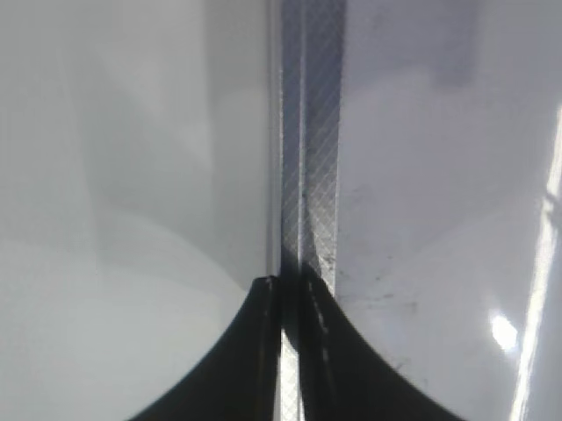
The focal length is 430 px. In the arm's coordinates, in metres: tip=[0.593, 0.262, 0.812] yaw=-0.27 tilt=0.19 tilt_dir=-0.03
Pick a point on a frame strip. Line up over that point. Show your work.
Frame strip: at (290, 299)
Going straight down, the gripper lands at: (273, 272)
Gap right in the picture ≈ 0.002 m
Gap up in the picture ≈ 0.001 m
Picture right, in the arm's axes = (cos(yaw), sin(yaw)) = (cos(-0.27), sin(-0.27)) = (0.964, -0.267)
Picture up, in the arm's axes = (-sin(yaw), cos(yaw)) = (0.267, 0.964)
Move = gap right * picture right + gap up * picture up = 0.002 * (0.964, -0.267) + 0.001 * (0.267, 0.964) = (0.002, 0.000) m
Target = tip + move = (0.593, 0.262) + (0.002, 0.000) = (0.595, 0.262) m
Length of the move = sqrt(0.002^2 + 0.000^2) = 0.002 m
Lined up before moving (within 0.02 m)? 0.002 < 0.02, so yes
